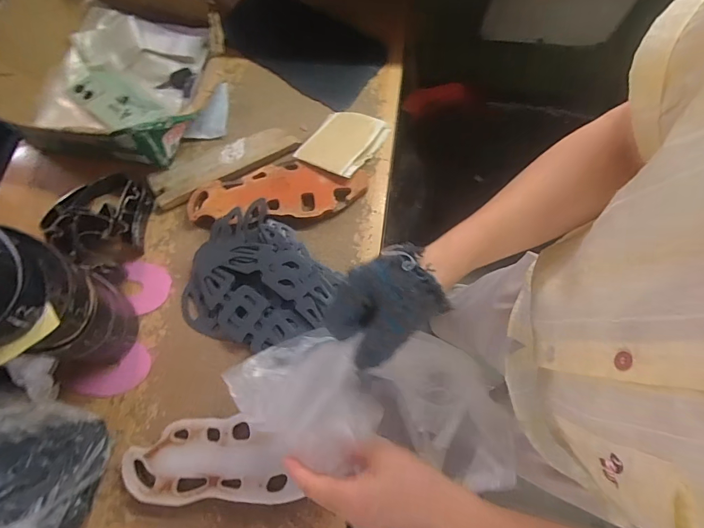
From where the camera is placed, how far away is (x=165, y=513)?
1.537ft

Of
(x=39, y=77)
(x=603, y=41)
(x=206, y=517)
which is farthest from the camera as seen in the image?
(x=603, y=41)

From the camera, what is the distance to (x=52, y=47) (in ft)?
2.03

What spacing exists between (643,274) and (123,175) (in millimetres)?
642

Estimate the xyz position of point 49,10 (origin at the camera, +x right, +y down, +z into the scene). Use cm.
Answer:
(-46.5, -38.9, 60.4)

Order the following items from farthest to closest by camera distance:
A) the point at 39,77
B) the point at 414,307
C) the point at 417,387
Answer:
the point at 39,77 > the point at 417,387 > the point at 414,307

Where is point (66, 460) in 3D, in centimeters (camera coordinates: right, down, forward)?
(-32.5, 22.4, 44.7)

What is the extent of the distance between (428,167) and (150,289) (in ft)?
3.39

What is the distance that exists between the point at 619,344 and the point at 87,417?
55.9cm

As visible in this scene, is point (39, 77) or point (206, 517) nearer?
point (206, 517)

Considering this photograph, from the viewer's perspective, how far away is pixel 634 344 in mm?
222

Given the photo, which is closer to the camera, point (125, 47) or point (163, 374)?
point (163, 374)

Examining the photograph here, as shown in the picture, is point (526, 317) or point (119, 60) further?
point (119, 60)

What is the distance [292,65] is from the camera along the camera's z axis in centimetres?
69.5

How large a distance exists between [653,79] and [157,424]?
613 millimetres

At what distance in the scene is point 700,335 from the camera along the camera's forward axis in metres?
0.19

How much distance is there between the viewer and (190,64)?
65.4 cm

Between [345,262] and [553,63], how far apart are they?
3.789 ft

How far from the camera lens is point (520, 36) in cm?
120.8

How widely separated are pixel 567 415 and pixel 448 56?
128.3 centimetres

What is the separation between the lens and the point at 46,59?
24.18 inches

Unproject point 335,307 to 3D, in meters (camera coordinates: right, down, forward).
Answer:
(-0.013, 0.033, 0.304)

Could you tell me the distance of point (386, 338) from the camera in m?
0.29
